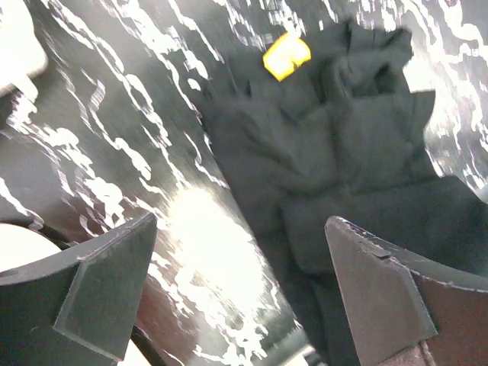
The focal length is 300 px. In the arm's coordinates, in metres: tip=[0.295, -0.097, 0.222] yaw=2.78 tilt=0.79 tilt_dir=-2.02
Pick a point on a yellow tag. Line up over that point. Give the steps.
Yellow tag: pixel (288, 52)
Where the gripper would land: (226, 188)
Error right in the image: about 0.070 m
Error up in the image: about 0.162 m
Image right, in the arm's axes = (cos(yaw), sin(yaw)) = (cos(2.78), sin(2.78)) = (-0.935, 0.354)
Image up, in the arm's axes = (-sin(yaw), cos(yaw)) = (-0.354, -0.935)
Move = error right * image right + error up * image up = 0.070 * (-0.935, 0.354) + 0.162 * (-0.354, -0.935) = (-0.123, -0.127) m
New position = tip + move = (0.295, -0.097) + (-0.123, -0.127) = (0.172, -0.224) m
Distance to move = sqrt((-0.123)^2 + (-0.127)^2) = 0.177 m
Lined up before moving (within 0.02 m)? 0.177 >= 0.02, so no
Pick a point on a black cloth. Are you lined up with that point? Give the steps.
Black cloth: pixel (317, 145)
Where the gripper would land: (226, 188)
Error right in the image: about 0.111 m
Error up in the image: about 0.055 m
Image right, in the arm's axes = (cos(yaw), sin(yaw)) = (cos(2.78), sin(2.78)) = (-0.935, 0.354)
Image up, in the arm's axes = (-sin(yaw), cos(yaw)) = (-0.354, -0.935)
Move = error right * image right + error up * image up = 0.111 * (-0.935, 0.354) + 0.055 * (-0.354, -0.935) = (-0.123, -0.012) m
New position = tip + move = (0.295, -0.097) + (-0.123, -0.012) = (0.172, -0.109) m
Distance to move = sqrt((-0.123)^2 + (-0.012)^2) = 0.124 m
Lined up (within 0.02 m)? 0.124 >= 0.02, so no
